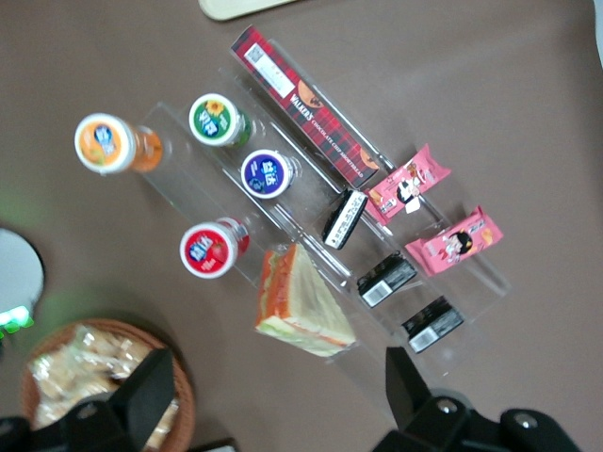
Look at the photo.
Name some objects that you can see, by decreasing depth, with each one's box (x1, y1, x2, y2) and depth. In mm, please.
1. brown wicker basket: [21, 318, 195, 452]; 590 mm
2. clear plastic display rack: [141, 70, 509, 416]; 589 mm
3. pink snack packet: [405, 206, 503, 276]; 500 mm
4. pink snack packet: [366, 144, 450, 225]; 498 mm
5. red plaid cookie box: [231, 26, 379, 188]; 445 mm
6. small black box: [402, 297, 464, 353]; 443 mm
7. small black box: [357, 251, 416, 308]; 438 mm
8. small black box: [321, 189, 367, 250]; 433 mm
9. orange bottle: [74, 113, 163, 174]; 348 mm
10. sandwich: [255, 244, 355, 357]; 343 mm

